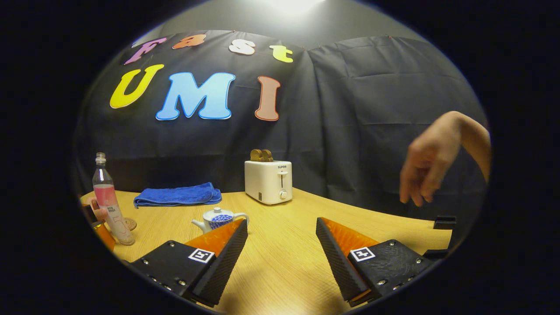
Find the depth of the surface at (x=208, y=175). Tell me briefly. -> Approximately 556 millimeters.
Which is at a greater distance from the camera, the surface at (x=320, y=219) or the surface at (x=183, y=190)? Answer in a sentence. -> The surface at (x=183, y=190) sits farther back.
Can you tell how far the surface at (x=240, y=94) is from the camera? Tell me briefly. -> Around 605 millimeters.
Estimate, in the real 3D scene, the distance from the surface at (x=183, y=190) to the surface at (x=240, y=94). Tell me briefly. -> Looks like 566 millimeters.
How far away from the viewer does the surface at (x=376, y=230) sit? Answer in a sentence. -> The surface at (x=376, y=230) sits about 228 millimeters away.
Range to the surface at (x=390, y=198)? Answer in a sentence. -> It's 507 millimeters away.
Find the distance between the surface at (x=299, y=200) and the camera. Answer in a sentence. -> It's roughly 519 millimeters from the lens.
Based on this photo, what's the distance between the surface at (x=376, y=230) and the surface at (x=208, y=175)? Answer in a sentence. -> That's roughly 639 millimeters.
